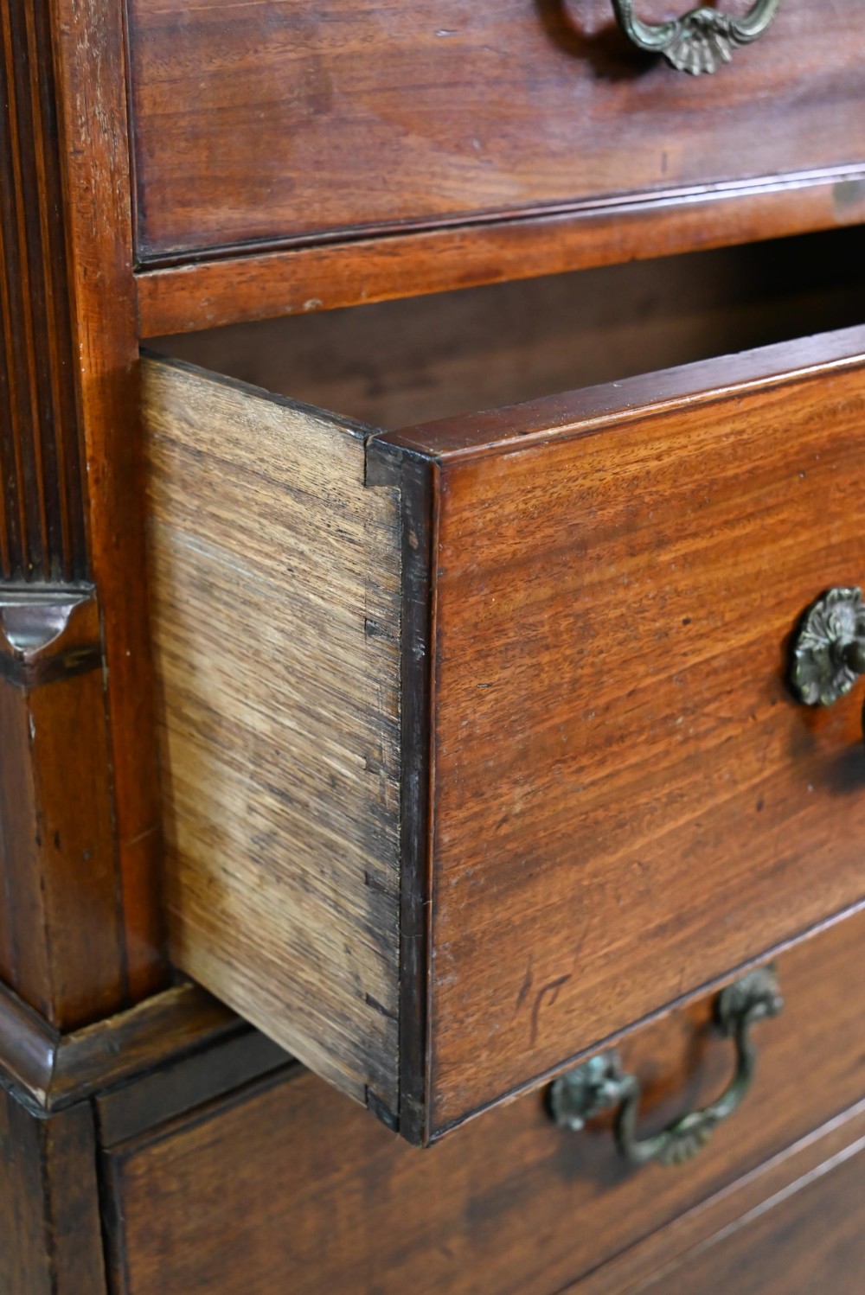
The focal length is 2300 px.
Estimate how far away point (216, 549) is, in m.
0.60
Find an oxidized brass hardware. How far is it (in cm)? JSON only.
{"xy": [627, 1089], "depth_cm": 76.1}
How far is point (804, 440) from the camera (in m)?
0.59
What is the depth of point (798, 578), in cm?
60.8
